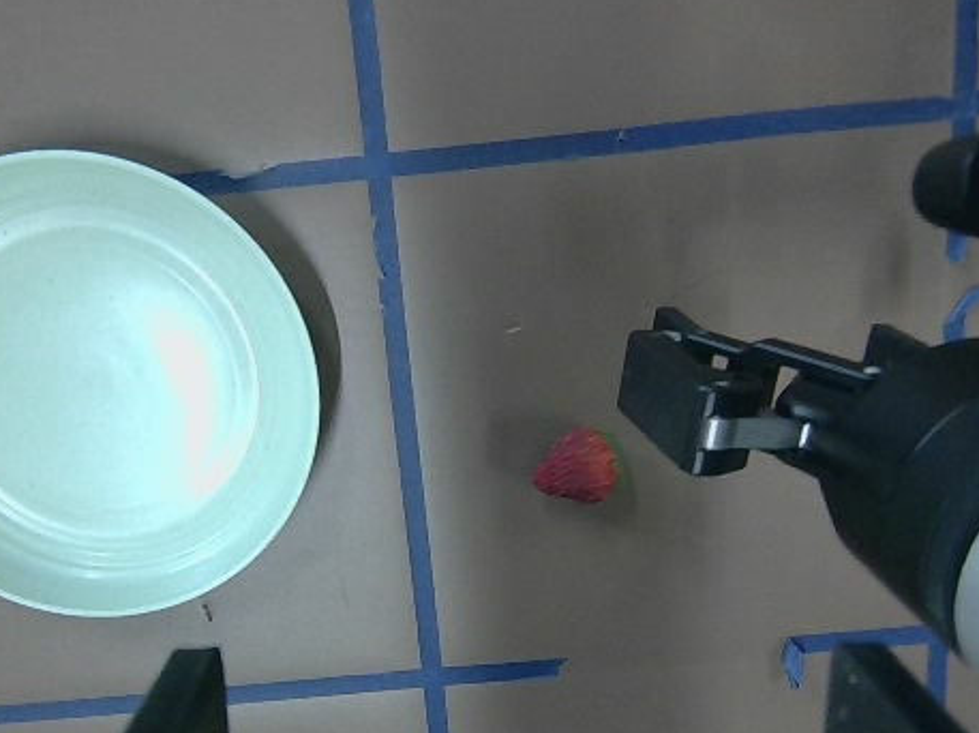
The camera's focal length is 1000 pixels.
To bring the plate seen at <80, 363> to the horizontal middle of the image, push it to the right.
The gripper lines up with the small red strawberry seen at <579, 470> by moving to the right.
